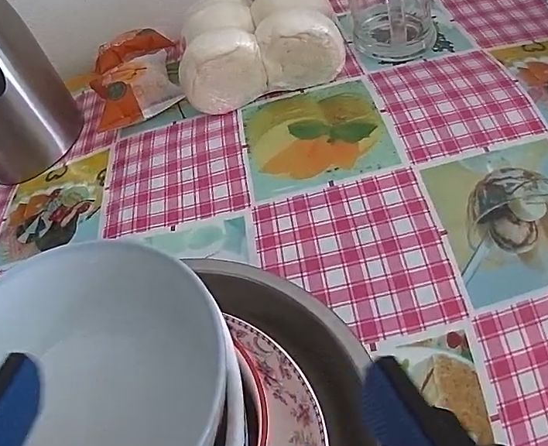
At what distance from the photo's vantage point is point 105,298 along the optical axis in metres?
0.158

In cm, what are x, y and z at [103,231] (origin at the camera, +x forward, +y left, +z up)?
(36.5, 13.7, -0.7)

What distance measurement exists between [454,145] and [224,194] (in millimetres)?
179

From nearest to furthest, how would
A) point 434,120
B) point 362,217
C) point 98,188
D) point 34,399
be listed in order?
point 34,399, point 362,217, point 434,120, point 98,188

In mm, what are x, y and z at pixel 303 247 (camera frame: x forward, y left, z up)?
(314, -20, -16)

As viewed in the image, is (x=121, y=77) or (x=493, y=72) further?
(x=121, y=77)

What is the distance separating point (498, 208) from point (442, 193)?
4.1 cm

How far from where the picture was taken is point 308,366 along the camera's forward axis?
210 millimetres

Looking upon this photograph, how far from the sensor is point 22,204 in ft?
1.364

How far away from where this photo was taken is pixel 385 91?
38.6 centimetres

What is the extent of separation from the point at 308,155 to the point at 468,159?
4.79 inches

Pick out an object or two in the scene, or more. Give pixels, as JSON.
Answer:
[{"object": "glass mug", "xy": [387, 0]}]

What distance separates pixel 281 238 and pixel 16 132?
28.3 cm

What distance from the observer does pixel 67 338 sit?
156 mm

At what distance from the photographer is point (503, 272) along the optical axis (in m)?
0.269

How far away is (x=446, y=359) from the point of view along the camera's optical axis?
0.246 m

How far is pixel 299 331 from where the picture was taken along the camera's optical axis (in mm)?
220

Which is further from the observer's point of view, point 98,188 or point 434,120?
point 98,188
